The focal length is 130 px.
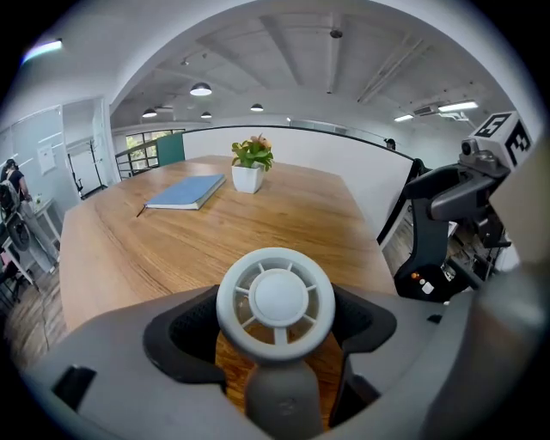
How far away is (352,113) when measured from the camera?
3.708 m

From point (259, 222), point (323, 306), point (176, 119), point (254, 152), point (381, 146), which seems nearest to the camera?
point (323, 306)

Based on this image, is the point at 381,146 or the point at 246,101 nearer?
the point at 381,146

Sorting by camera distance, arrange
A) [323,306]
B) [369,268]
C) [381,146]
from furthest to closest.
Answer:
[381,146] → [369,268] → [323,306]

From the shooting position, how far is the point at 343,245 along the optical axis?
7.95 inches

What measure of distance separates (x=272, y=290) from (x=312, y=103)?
6.206m

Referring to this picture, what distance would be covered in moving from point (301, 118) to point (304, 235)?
19.580 feet

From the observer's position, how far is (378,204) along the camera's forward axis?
29.20 inches

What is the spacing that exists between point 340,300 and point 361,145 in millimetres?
868

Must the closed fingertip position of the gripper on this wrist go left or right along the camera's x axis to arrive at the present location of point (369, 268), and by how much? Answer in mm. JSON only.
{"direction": "right", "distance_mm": 132}

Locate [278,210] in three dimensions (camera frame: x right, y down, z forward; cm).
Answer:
(0.7, -2.1, 27.3)

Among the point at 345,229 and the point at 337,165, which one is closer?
the point at 345,229

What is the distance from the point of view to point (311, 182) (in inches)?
19.49

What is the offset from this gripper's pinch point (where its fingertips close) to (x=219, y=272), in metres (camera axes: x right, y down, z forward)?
(-0.073, 0.007, 0.027)

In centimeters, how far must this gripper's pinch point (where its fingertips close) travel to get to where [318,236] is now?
12.7

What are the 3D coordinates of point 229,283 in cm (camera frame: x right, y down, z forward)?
(-2.9, 4.0, 7.5)

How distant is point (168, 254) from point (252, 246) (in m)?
0.119

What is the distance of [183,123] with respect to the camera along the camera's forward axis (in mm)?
4294

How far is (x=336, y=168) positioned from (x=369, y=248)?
2.254ft

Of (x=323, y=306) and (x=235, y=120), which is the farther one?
(x=235, y=120)

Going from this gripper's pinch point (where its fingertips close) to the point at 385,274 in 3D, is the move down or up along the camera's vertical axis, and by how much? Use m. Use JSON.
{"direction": "down", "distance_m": 0.028}

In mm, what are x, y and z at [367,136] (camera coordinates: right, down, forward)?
(3672, -3392, 3974)

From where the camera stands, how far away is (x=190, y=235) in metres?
0.180

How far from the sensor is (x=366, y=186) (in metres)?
0.722

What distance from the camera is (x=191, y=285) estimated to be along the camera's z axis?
11.7 cm

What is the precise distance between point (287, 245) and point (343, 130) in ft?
19.816

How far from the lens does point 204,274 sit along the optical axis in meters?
0.132
